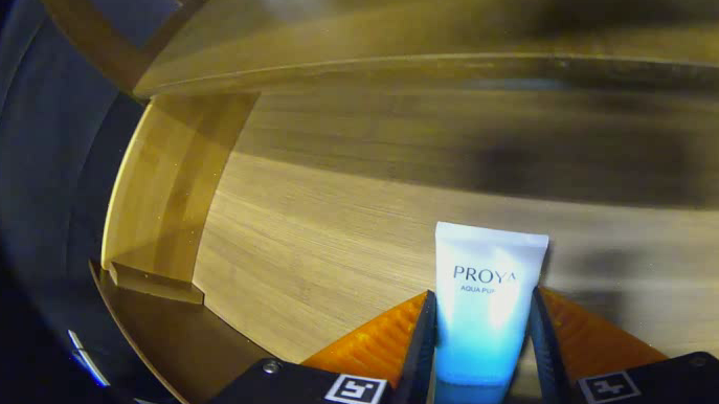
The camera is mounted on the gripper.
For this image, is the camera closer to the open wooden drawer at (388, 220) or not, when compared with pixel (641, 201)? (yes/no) No
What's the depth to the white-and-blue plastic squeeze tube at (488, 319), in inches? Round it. About 5in
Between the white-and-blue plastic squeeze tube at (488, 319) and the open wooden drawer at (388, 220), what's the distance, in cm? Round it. About 10cm
